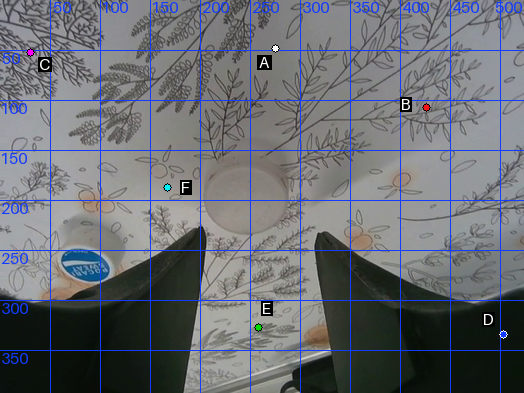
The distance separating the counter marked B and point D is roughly 0.118 m.
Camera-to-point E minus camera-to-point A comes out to 0.100 m.
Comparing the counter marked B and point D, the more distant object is the counter marked B.
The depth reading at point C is 0.122 m.
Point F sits 0.157 m from the camera.
